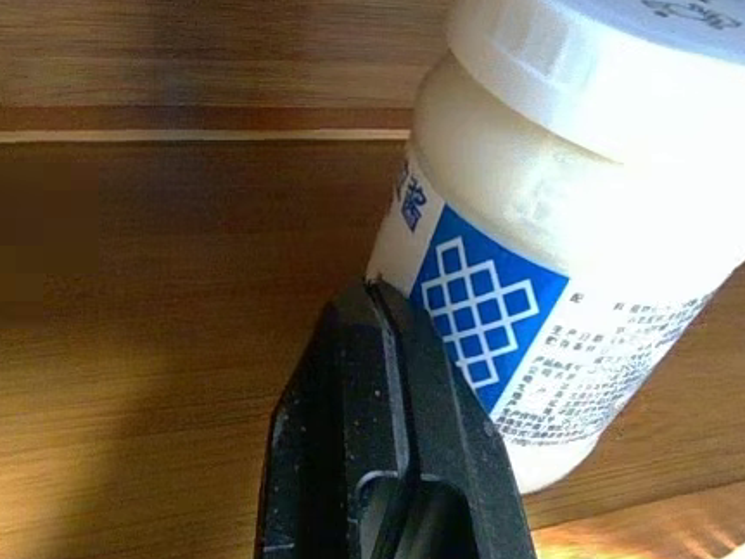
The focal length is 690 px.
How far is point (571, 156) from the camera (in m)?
0.08
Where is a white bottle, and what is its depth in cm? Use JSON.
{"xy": [621, 108], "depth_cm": 7.5}
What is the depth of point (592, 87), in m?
0.08
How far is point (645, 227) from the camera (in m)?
0.08
